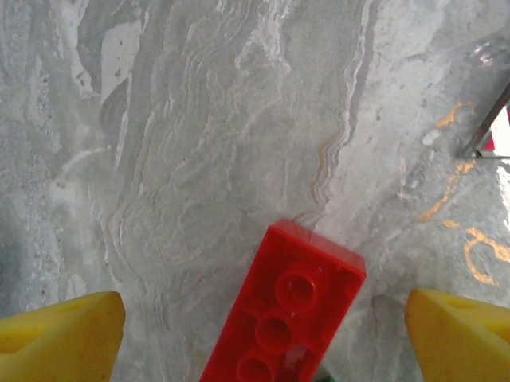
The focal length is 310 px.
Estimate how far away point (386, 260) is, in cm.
10.8
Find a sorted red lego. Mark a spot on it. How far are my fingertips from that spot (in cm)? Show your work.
Where the fingertips would meet: pixel (263, 308), depth ~ 9.3 cm
Sorted red lego: pixel (304, 282), depth ~ 9.5 cm
Forward = object depth - fingertip depth = 9.5 - 9.3 = 0.2 cm
Right of the fingertips ~ 1.2 cm
Down from the fingertips ~ -0.7 cm
Straight-line distance = sqrt(forward**2 + right**2 + down**2) = sqrt(0.2**2 + 1.2**2 + (-0.7)**2) = 1.4 cm
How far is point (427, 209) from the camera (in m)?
0.103
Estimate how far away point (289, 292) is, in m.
0.097
